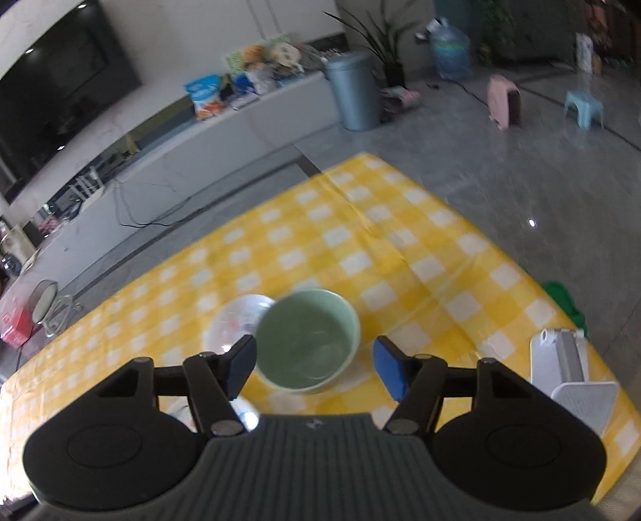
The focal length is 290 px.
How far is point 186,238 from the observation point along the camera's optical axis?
4.173 ft

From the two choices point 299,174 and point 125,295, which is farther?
point 299,174

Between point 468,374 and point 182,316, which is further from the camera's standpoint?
point 182,316

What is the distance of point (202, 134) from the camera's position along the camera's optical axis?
4.378 ft

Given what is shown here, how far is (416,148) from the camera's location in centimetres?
118.3

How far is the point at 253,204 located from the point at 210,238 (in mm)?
814

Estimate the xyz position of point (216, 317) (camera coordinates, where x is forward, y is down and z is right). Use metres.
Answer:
(0.339, 0.056, -0.117)

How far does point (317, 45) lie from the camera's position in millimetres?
1410

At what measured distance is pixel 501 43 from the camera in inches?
57.60

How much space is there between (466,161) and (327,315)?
1076 millimetres

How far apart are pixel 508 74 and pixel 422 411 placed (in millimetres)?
2538

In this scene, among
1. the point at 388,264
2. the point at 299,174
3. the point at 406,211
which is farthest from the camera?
the point at 299,174

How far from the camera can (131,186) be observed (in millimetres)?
1333

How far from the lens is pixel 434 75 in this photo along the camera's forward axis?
1.712 metres

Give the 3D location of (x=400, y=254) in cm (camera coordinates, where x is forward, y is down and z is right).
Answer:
(33.4, -1.8, 9.6)

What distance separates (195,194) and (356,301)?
57.60 inches

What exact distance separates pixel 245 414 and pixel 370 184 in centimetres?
35.1

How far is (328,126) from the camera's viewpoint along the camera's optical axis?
1.543 metres

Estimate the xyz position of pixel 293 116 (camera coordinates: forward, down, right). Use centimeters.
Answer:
(144.0, -81.0, -11.5)

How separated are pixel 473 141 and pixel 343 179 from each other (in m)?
1.012

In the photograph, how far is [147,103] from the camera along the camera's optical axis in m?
1.288

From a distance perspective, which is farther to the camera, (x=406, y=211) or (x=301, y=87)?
(x=301, y=87)

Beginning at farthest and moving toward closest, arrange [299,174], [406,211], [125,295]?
[299,174] > [125,295] > [406,211]
